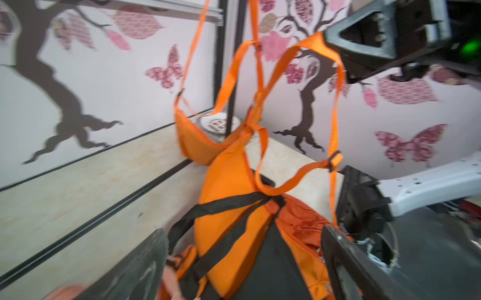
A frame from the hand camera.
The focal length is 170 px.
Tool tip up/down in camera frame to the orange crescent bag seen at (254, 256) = Down
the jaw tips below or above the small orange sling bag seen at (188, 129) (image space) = Below
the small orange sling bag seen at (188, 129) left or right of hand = Left
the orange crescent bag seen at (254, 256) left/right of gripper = Right
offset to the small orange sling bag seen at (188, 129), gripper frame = 0.118 m to the left / 0.051 m down / 0.278 m forward
